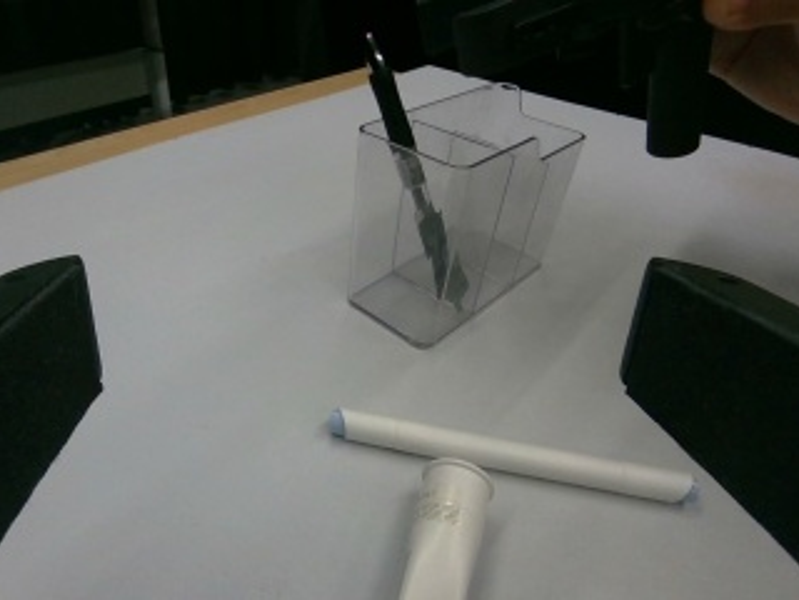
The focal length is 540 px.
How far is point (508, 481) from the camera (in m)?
0.22
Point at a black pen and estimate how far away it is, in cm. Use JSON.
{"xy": [453, 283], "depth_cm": 26.6}
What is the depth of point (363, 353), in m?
0.28
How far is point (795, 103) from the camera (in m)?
0.26
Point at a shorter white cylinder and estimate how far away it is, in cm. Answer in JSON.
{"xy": [455, 493], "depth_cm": 19.1}
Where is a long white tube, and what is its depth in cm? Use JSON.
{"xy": [610, 476], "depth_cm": 21.7}
